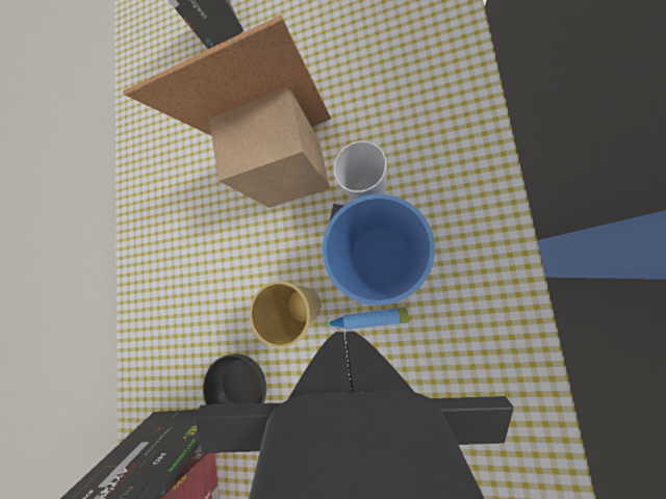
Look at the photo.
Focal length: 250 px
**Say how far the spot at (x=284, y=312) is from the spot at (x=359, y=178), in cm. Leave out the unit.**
21.3

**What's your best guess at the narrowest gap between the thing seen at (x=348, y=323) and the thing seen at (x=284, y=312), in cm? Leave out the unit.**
1.4

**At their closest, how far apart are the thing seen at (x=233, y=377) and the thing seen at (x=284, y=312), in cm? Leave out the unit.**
6.6

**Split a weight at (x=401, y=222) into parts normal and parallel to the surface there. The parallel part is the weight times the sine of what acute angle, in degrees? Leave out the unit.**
79

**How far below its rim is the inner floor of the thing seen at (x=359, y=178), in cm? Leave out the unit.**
8.1

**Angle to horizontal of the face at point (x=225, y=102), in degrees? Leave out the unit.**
76

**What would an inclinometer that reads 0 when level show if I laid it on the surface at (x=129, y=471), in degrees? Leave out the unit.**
73

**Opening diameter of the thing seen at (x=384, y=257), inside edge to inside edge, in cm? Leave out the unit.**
10.0

